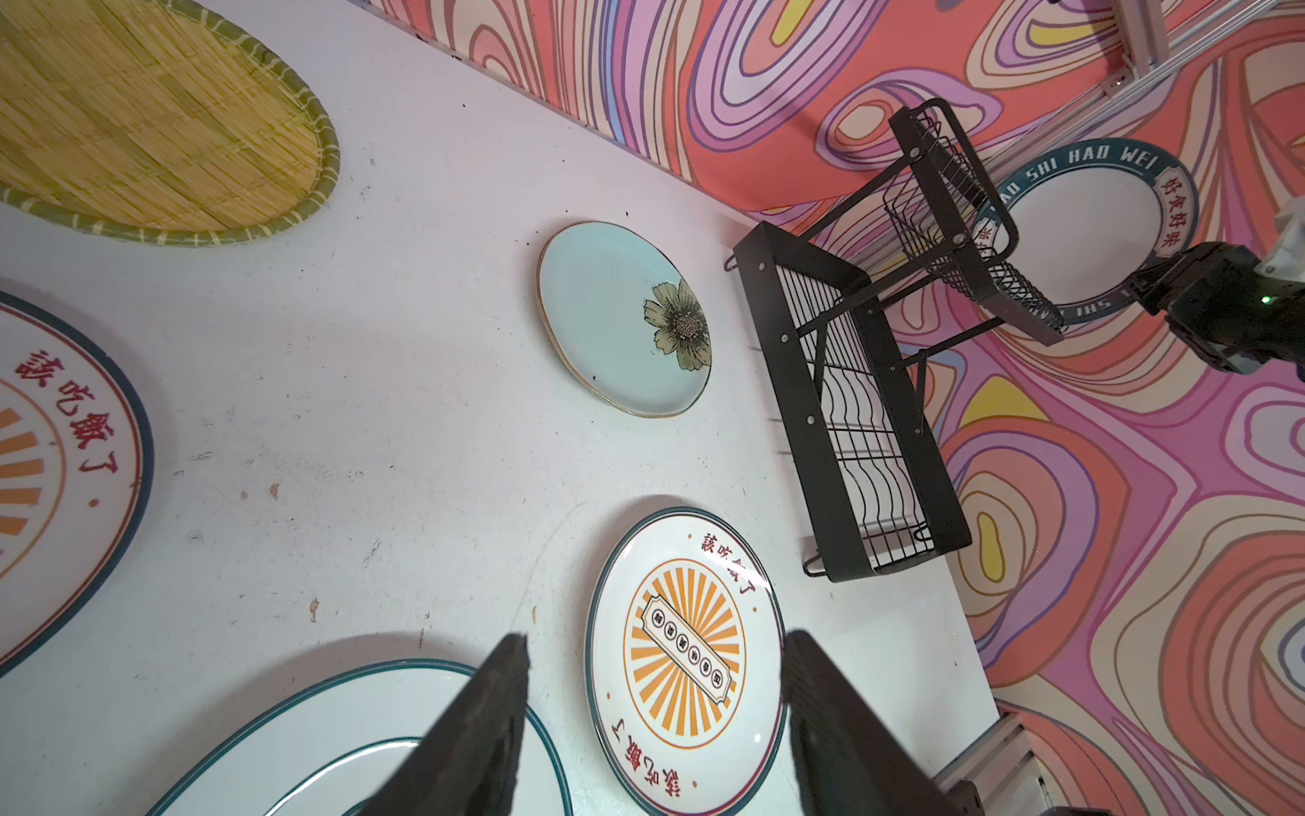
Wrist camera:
The width of the pale green flower plate at pixel (618,304) is 0.197 m.
Between the pale green flower plate at pixel (618,304) and the Chinese-character plate at pixel (686,627), the nearer to the camera turns out to be the Chinese-character plate.
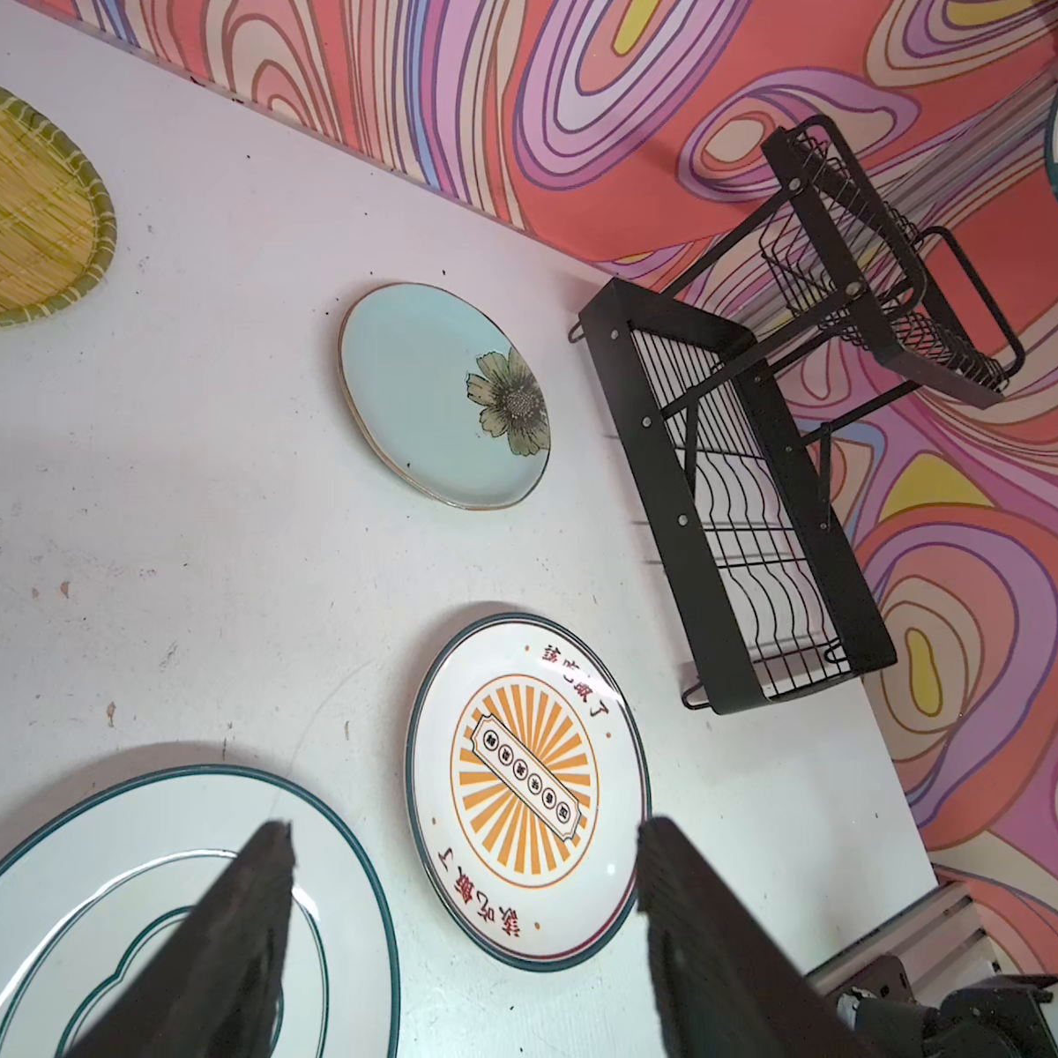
Between the pale green flower plate at pixel (441,387) and the black dish rack, the nearer to the camera turns out to be the pale green flower plate.
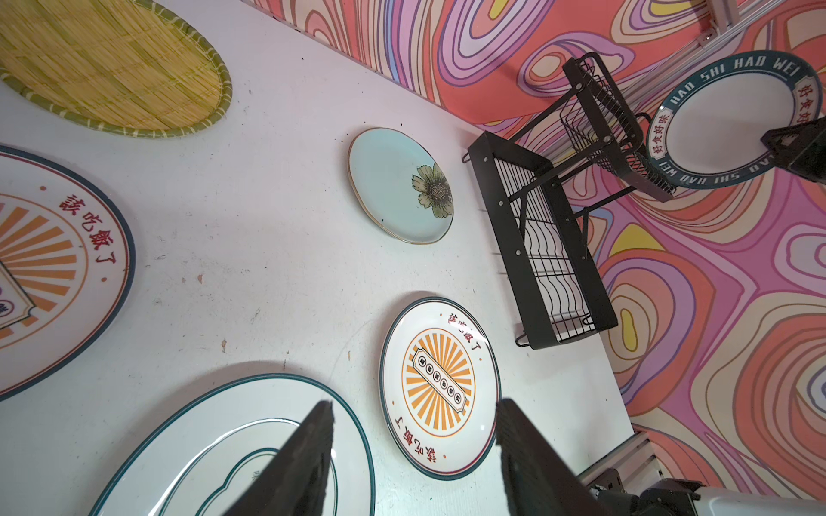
Between the lettered plate at pixel (199,461) and the pale green flower plate at pixel (397,178), the nearer to the camera turns out to be the lettered plate.
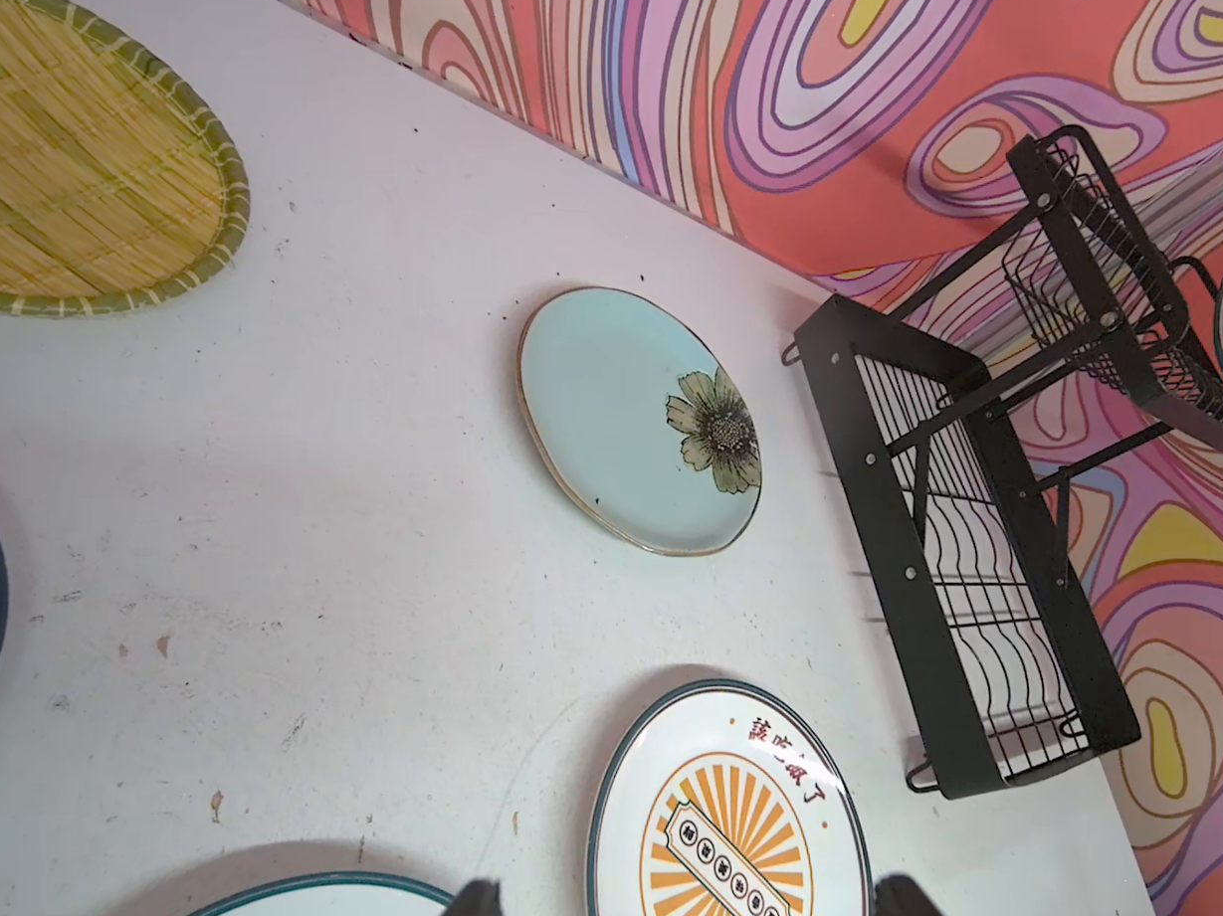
Between the Chinese-character plate at pixel (726,879) and the pale green flower plate at pixel (640,423), the nearer to the camera turns out to be the Chinese-character plate.
